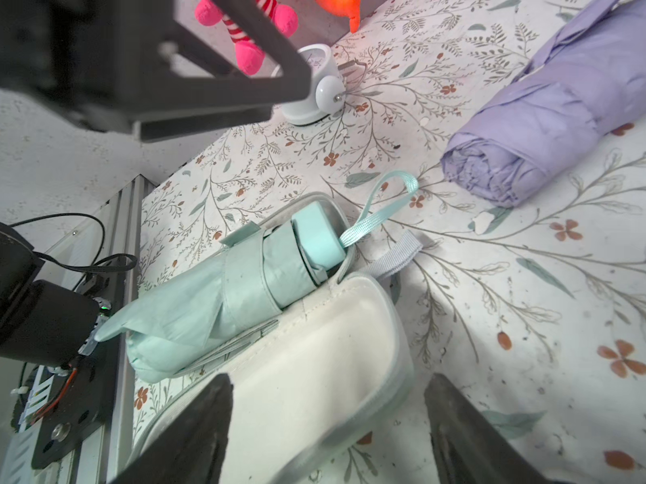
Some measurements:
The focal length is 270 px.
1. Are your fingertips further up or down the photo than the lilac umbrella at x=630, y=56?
down
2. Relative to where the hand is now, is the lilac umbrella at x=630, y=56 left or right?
right
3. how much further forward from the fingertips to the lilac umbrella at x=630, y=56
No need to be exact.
roughly 0.10 meters
